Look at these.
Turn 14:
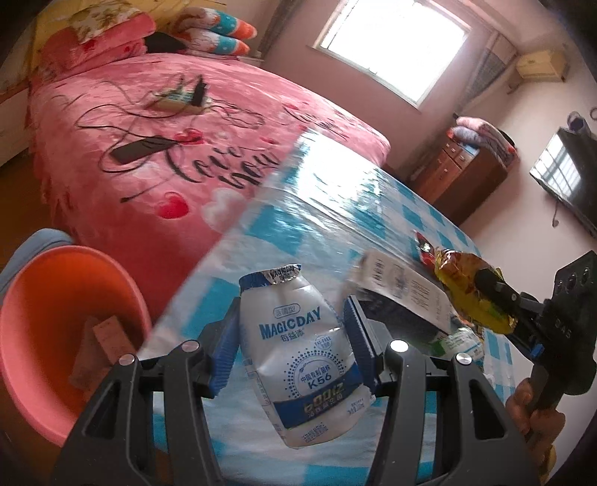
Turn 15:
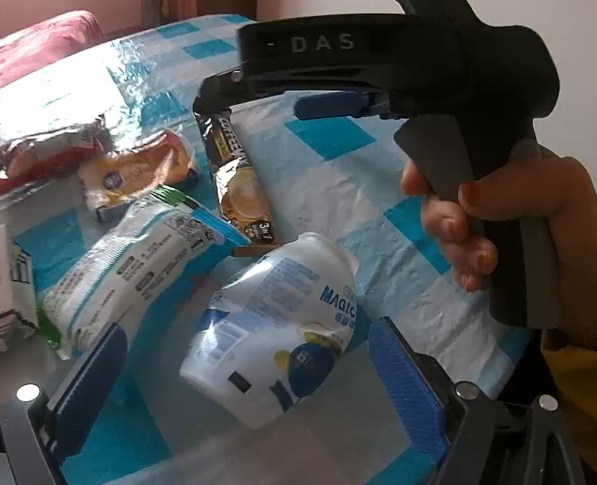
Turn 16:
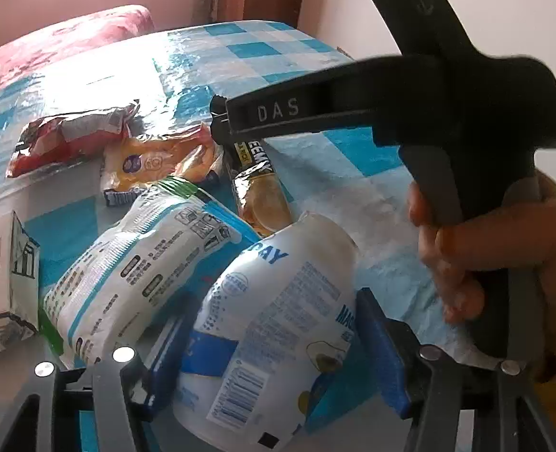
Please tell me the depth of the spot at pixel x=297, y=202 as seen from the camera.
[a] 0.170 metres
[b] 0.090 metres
a
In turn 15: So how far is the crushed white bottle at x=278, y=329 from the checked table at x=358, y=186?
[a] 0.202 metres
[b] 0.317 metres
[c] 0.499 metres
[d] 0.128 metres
d
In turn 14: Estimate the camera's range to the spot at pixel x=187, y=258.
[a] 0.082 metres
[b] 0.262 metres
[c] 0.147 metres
b
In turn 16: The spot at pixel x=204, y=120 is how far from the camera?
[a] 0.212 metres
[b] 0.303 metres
a
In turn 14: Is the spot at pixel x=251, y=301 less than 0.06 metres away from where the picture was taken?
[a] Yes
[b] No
b
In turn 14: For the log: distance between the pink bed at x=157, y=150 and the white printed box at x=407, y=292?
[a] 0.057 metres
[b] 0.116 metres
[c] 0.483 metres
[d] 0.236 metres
c
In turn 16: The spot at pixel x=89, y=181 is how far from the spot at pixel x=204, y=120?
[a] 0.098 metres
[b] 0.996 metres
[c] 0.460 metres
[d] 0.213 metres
a
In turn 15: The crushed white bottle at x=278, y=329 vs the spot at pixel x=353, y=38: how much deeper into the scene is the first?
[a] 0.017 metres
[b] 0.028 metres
b
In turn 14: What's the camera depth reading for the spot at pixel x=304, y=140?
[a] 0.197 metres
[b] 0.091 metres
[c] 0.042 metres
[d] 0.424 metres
d
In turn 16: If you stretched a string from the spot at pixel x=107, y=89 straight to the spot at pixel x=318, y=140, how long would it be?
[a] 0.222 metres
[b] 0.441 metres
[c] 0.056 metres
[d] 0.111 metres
a
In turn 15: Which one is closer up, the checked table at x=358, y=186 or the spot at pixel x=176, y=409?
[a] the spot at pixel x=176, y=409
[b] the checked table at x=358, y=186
a
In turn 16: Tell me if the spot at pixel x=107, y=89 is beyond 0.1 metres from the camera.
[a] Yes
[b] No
a
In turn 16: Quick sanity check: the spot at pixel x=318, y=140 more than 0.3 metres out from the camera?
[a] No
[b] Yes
a
